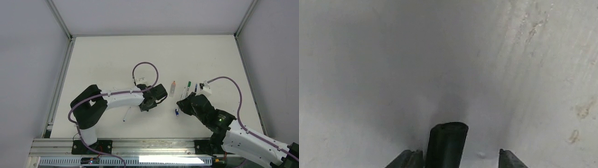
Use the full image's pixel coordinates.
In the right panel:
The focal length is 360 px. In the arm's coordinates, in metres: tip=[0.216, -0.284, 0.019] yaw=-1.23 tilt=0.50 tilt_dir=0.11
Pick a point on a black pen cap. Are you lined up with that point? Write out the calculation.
Black pen cap: pixel (445, 166)
Going straight down, the gripper lands at: (459, 158)
Gap right in the image ~ -0.006 m
Gap up in the image ~ -0.002 m
Image right, in the arm's axes = (cos(yaw), sin(yaw)) = (cos(-1.23), sin(-1.23)) = (0.334, -0.942)
Image up, in the arm's axes = (-sin(yaw), cos(yaw)) = (0.942, 0.334)
Move = gap right * image right + gap up * image up = -0.006 * (0.334, -0.942) + (-0.002) * (0.942, 0.334) = (-0.004, 0.005) m
Goal = tip + move = (0.216, -0.284) + (-0.004, 0.005) = (0.212, -0.279) m
Distance to move = sqrt((-0.004)**2 + 0.005**2) = 0.006 m
Lined up (within 0.02 m)? 0.006 < 0.02, so yes
